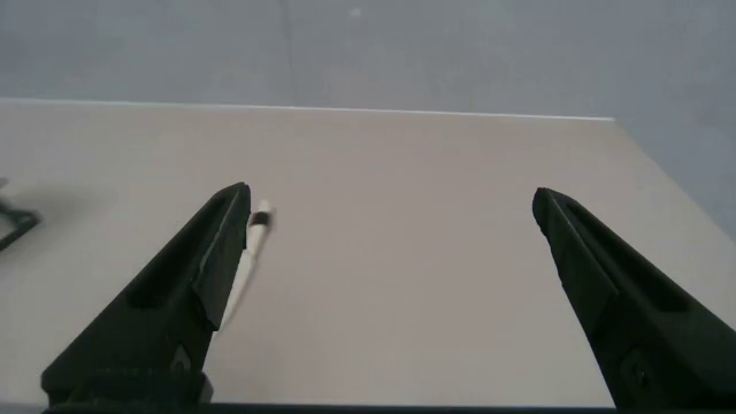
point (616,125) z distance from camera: 736 mm
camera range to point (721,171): 792 mm
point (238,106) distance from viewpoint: 789 mm
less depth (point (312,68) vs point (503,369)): Point (503,369)
